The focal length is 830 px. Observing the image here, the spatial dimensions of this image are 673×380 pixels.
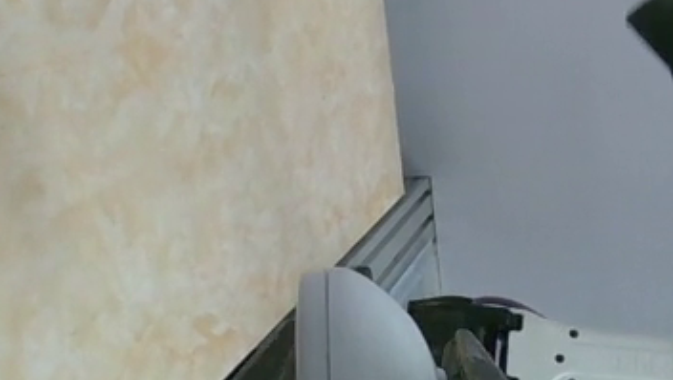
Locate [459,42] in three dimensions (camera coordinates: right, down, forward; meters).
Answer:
(0.126, -0.149, 0.846)

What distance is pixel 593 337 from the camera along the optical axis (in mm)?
567

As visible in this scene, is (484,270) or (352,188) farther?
(484,270)

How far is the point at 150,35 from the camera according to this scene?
460 mm

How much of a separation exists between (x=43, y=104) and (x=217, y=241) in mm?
163

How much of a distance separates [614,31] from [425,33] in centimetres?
18.8

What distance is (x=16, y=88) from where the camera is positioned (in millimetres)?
370

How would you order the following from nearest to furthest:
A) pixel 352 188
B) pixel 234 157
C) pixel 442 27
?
1. pixel 234 157
2. pixel 352 188
3. pixel 442 27

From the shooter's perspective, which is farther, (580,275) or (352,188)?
(580,275)

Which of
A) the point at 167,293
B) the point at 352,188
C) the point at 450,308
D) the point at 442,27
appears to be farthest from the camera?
the point at 442,27

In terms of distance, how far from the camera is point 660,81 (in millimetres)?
782

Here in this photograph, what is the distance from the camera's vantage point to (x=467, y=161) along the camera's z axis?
0.89m

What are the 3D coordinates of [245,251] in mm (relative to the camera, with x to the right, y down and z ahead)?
(-60, 41, 552)

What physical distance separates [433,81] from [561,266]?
24.2 cm

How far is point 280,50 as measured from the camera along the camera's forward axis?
0.60 meters

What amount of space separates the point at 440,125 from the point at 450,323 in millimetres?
348

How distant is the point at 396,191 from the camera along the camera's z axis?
0.83 meters

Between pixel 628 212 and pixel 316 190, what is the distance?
36.2 cm

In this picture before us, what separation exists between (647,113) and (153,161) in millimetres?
528

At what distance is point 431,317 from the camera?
583 millimetres

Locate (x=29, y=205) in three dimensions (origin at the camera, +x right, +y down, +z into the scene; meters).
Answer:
(-0.137, 0.007, 0.376)

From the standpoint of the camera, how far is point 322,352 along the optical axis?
105 millimetres

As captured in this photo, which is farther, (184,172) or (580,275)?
(580,275)
